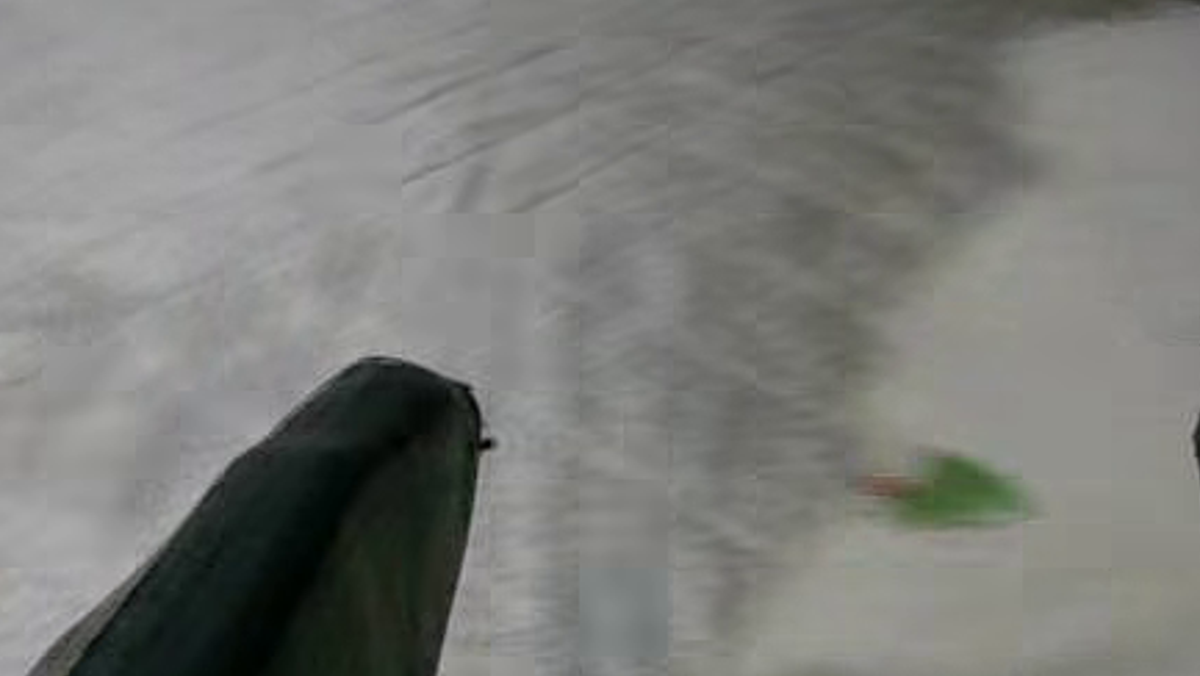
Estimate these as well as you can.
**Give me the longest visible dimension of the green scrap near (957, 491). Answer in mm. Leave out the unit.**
55

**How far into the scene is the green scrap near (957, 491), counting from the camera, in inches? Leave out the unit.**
15.8

